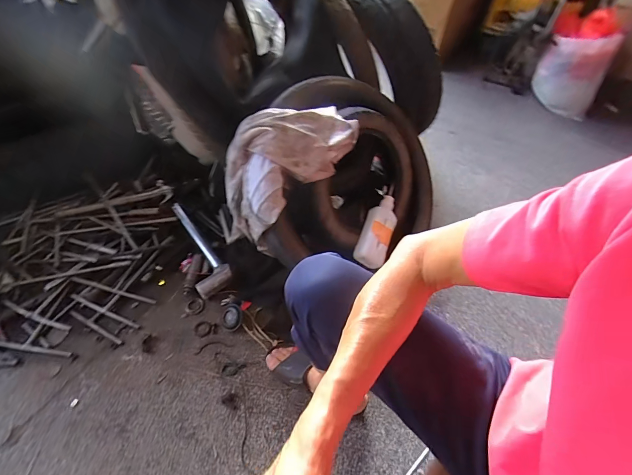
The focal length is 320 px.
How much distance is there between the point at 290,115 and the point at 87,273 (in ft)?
2.060

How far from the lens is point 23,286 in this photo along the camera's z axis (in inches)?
30.87

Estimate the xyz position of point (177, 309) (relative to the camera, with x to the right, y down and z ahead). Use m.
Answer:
(-0.346, 0.180, 0.807)

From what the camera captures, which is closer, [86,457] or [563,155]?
[86,457]

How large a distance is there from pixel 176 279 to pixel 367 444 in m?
0.609

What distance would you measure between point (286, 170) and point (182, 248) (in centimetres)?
40.8

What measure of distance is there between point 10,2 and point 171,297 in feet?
2.432

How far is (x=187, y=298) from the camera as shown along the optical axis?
2.693 feet

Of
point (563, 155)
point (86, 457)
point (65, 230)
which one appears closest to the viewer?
point (86, 457)

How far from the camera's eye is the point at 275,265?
31.25 inches

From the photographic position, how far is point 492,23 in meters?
2.119

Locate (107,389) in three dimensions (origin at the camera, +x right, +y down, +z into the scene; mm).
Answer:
(-441, 322, 686)

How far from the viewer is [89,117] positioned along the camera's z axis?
91.2 centimetres

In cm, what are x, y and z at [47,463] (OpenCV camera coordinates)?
(-49.6, 41.8, 60.0)

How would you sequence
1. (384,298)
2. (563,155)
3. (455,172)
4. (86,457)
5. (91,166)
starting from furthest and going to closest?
(563,155) > (455,172) > (91,166) > (86,457) > (384,298)

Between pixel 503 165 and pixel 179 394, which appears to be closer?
pixel 179 394

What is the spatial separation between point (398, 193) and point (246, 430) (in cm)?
72.6

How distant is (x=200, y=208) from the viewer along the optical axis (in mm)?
1003

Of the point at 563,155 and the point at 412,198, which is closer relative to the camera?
the point at 412,198

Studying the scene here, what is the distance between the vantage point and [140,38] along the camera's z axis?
61.1 centimetres

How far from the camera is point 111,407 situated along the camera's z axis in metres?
0.665

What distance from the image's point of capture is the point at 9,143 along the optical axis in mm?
845

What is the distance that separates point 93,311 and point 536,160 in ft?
5.999
